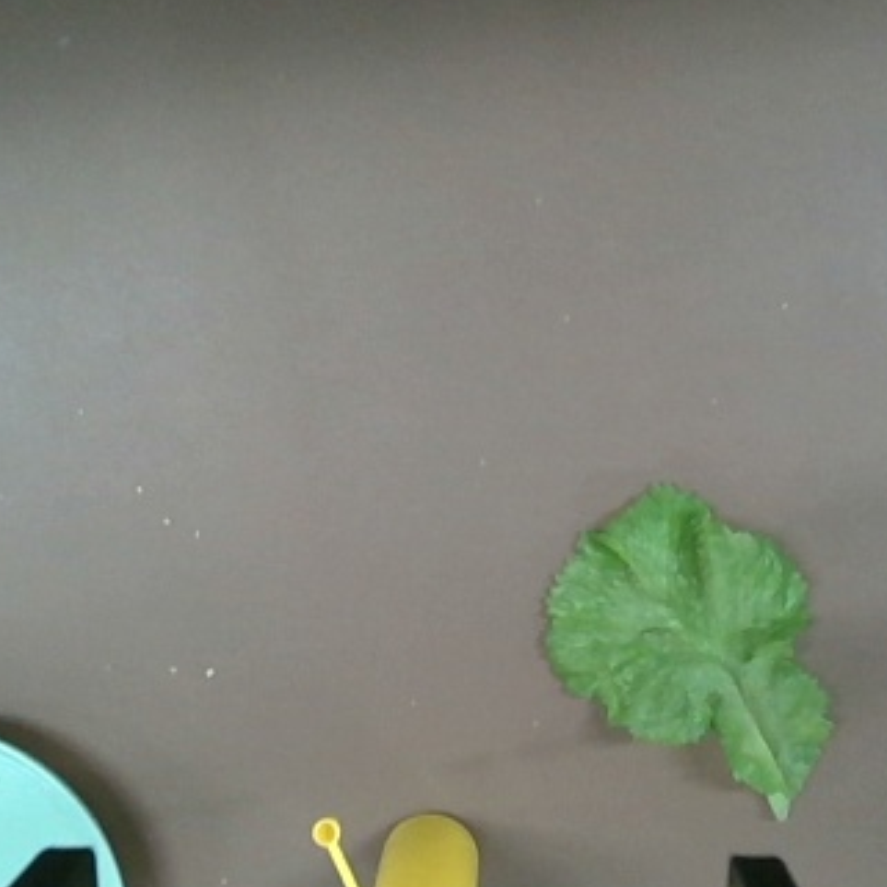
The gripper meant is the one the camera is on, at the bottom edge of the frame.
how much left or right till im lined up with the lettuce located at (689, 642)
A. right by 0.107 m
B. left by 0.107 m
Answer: A
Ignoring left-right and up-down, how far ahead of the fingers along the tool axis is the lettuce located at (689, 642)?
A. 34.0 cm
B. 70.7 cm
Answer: A
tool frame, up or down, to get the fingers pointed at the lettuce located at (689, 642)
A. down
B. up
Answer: A
